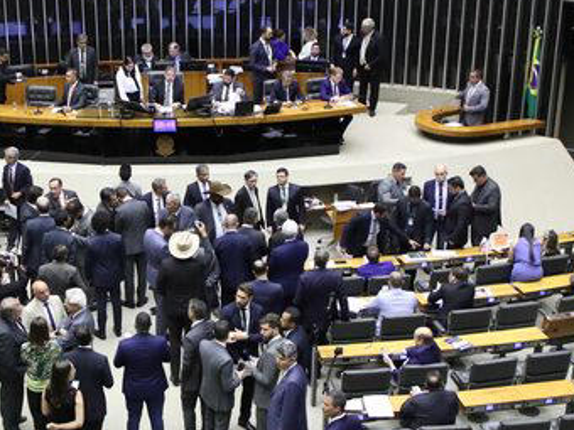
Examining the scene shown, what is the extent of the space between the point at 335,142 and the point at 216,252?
16.3 feet

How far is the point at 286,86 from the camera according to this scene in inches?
619

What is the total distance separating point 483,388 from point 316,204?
14.9 ft

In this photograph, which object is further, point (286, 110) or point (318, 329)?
point (286, 110)

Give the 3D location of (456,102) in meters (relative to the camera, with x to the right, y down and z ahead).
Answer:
(2.64, -1.78, 17.82)

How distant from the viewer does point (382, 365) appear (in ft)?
34.3

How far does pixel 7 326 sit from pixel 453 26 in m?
11.4

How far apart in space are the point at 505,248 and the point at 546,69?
5680mm

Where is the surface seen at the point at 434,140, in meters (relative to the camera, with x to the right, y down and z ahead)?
(2.10, -1.07, 16.26)

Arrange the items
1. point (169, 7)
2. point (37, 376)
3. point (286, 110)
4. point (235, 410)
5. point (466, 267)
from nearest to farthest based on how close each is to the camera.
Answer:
point (37, 376) → point (235, 410) → point (466, 267) → point (286, 110) → point (169, 7)

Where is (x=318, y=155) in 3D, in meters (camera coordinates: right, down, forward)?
(0.43, -0.83, 15.65)

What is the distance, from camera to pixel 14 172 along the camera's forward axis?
13141 millimetres

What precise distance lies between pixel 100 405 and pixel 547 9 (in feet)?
37.1

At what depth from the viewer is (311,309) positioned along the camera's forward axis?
10.3 metres

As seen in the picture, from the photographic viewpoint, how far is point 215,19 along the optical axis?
19320mm

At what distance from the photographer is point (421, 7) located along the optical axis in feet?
60.9

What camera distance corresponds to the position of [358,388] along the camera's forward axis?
9573 millimetres

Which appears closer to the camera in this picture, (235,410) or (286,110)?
(235,410)

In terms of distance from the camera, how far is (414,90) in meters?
18.8

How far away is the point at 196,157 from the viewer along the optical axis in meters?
15.4

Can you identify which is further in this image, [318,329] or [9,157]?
[9,157]

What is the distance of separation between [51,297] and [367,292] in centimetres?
363

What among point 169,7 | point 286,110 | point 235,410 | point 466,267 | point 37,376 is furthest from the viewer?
point 169,7
